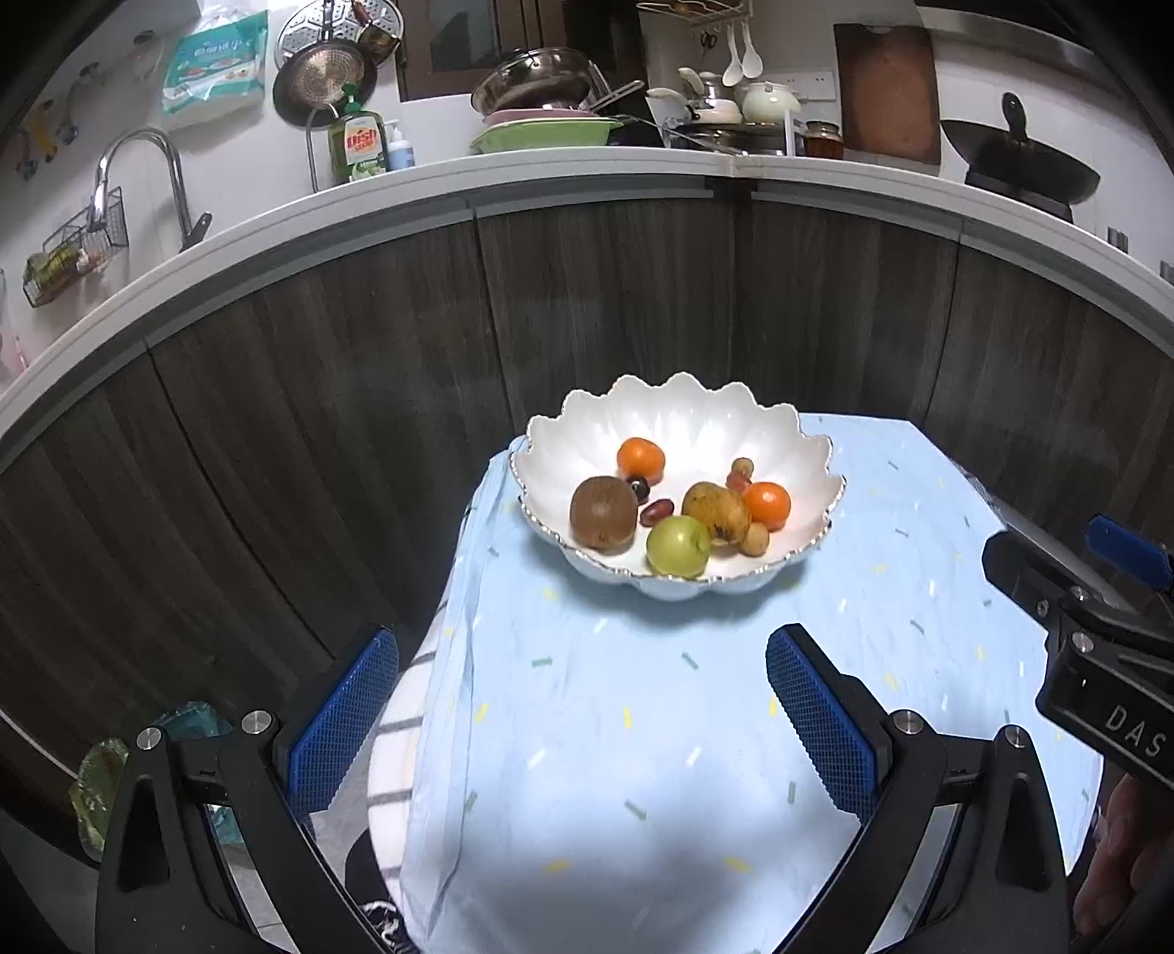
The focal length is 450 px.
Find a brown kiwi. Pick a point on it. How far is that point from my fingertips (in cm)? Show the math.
Where the fingertips would meet: pixel (579, 616), depth ≈ 13.1 cm
Brown kiwi: pixel (604, 512), depth ≈ 34.2 cm
Forward = object depth - fingertip depth = 34.2 - 13.1 = 21.1 cm
Right of the fingertips ≈ 1.8 cm
Down from the fingertips ≈ -2.4 cm
Total distance = √(forward² + right² + down²) = √(21.1² + 1.8² + (-2.4)²) = 21.3 cm
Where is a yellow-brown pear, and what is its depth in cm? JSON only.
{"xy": [716, 511], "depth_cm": 33.4}
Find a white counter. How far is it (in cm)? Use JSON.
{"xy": [588, 158], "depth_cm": 43.2}
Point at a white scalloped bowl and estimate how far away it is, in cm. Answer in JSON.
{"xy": [683, 419], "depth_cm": 47.0}
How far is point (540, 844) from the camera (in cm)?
19.8
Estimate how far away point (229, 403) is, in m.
0.371
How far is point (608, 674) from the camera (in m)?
0.288
